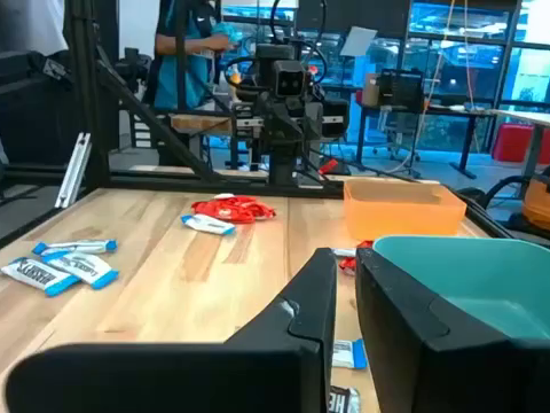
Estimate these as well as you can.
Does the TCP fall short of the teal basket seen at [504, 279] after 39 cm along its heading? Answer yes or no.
No
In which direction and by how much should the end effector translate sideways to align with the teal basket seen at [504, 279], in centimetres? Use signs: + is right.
+20.6
